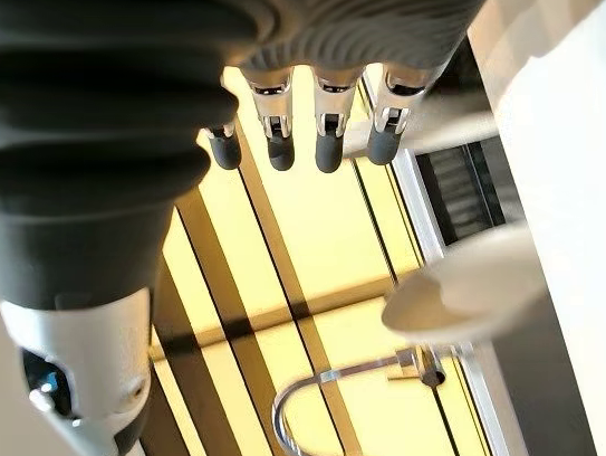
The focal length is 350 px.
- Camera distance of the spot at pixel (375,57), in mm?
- 86 mm
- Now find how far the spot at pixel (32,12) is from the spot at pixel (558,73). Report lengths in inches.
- 5.2 in
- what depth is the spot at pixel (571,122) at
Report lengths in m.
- 0.116 m
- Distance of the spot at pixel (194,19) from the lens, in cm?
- 5.1 cm
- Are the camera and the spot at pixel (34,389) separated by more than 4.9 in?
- no
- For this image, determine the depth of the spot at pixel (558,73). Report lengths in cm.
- 11.5 cm
